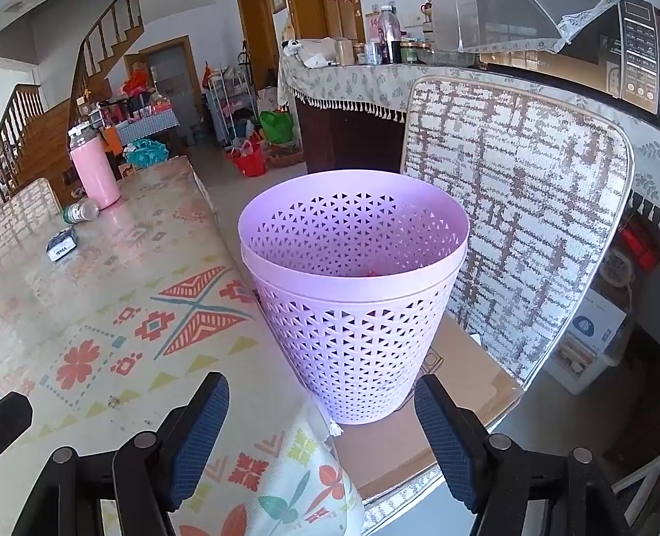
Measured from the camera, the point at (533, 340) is four hundred twelve millimetres away.
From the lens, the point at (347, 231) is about four hundred millimetres away.
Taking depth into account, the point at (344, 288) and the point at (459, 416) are one hundred twenty-eight millimetres apart.
